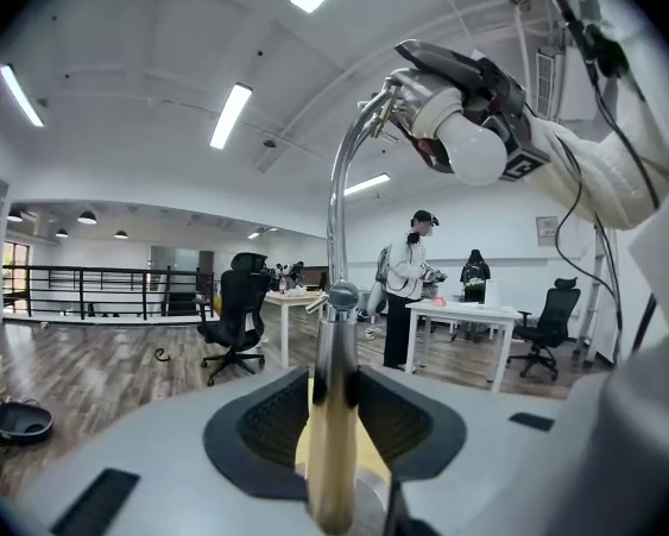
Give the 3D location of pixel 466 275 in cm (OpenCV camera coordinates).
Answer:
(212.7, 9.5, 252.7)

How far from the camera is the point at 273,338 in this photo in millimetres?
2647

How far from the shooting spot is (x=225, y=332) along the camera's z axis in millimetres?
1269

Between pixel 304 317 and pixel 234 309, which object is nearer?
pixel 234 309

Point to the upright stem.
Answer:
[333,472]

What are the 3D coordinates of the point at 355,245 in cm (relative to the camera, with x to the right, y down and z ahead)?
(62.4, -66.2, 519.9)

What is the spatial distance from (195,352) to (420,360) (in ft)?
9.052

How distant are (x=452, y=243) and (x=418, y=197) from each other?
138.3 centimetres

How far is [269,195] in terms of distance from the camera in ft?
12.771

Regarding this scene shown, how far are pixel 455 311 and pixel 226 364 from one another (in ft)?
6.772

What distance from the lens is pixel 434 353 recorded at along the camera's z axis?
2.147 m

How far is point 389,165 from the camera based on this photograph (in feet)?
11.256

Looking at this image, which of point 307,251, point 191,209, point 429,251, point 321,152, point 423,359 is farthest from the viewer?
point 307,251

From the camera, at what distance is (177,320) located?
265.8cm

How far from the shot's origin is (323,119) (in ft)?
8.132

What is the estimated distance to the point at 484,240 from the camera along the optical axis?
3.051m

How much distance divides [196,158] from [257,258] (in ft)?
10.586

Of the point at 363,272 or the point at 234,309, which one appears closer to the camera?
the point at 234,309
